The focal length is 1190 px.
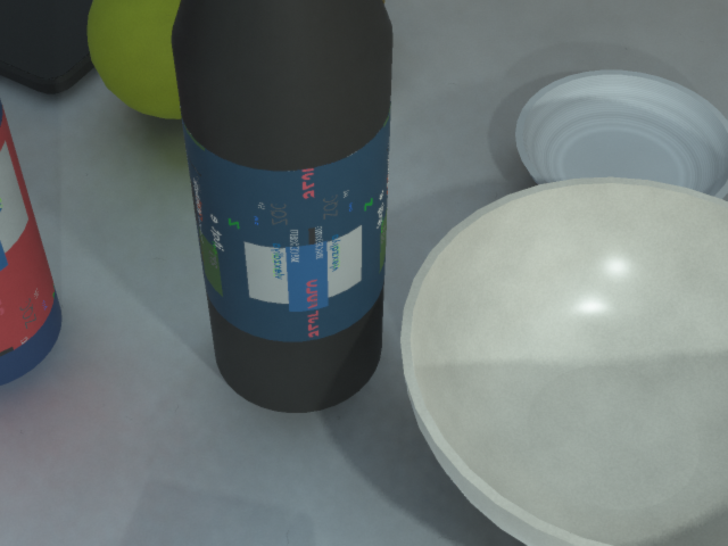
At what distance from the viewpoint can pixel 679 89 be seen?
1.608 ft

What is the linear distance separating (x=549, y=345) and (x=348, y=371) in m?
0.07

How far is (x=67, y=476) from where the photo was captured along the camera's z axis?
15.32 inches

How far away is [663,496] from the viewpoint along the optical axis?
382 millimetres

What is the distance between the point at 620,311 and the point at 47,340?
203 millimetres

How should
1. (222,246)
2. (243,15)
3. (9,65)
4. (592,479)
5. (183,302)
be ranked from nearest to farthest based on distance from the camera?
1. (243,15)
2. (222,246)
3. (592,479)
4. (183,302)
5. (9,65)

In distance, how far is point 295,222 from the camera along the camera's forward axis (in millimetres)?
334

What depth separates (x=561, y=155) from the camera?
1.592 ft

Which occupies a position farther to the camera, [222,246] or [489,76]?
[489,76]

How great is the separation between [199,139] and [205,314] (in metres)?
0.12

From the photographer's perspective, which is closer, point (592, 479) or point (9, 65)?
point (592, 479)

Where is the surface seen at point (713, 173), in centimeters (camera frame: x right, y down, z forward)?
(13.8, -3.9, 47.0)

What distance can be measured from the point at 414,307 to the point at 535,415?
0.212 feet

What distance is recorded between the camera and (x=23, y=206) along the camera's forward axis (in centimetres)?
37.9

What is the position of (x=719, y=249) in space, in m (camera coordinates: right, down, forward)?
(0.122, -0.008, 0.408)

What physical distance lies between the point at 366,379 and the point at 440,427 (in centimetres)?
4.9

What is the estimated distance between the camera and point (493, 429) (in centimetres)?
39.6

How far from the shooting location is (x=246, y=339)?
381 millimetres

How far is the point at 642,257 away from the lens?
419 mm

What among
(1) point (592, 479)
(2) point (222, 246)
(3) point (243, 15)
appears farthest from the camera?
(1) point (592, 479)

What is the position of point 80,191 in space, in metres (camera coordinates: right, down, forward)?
(-0.113, -0.033, 0.475)

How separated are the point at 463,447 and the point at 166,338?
0.12 metres

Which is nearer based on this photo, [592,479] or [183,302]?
[592,479]
